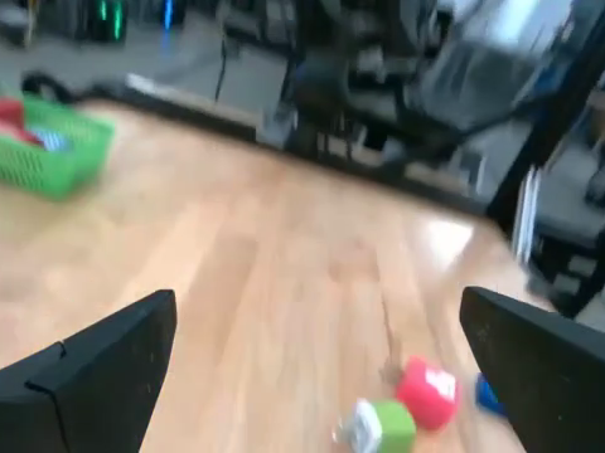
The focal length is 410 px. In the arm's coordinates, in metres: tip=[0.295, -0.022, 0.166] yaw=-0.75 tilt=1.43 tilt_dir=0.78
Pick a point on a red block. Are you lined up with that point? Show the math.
Red block: at (427, 390)
Going straight down, the gripper lands: below the image
Error right in the image ≈ 0.144 m
Error up in the image ≈ 0.120 m
Image right, in the arm's axes = (cos(yaw), sin(yaw)) = (cos(-0.75), sin(-0.75)) = (0.732, -0.682)
Image up, in the arm's axes = (-sin(yaw), cos(yaw)) = (0.682, 0.732)
Move = error right × image right + error up × image up = 0.144 × (0.732, -0.682) + 0.120 × (0.682, 0.732) = (0.187, -0.010) m
Target = tip + move = (0.295, -0.022) + (0.187, -0.010) = (0.482, -0.032) m
Length of the move = √(0.187² + (-0.010)²) = 0.187 m
Lined up (within 0.02 m)? 0.187 ≥ 0.02, so no
